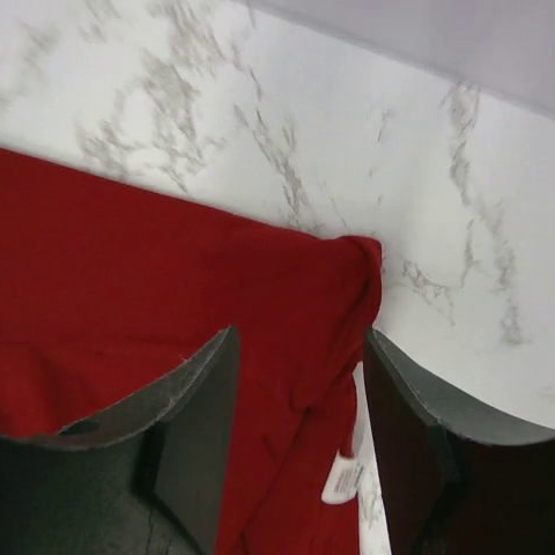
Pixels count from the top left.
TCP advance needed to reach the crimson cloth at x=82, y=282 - 2.8 inches
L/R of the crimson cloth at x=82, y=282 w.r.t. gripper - left
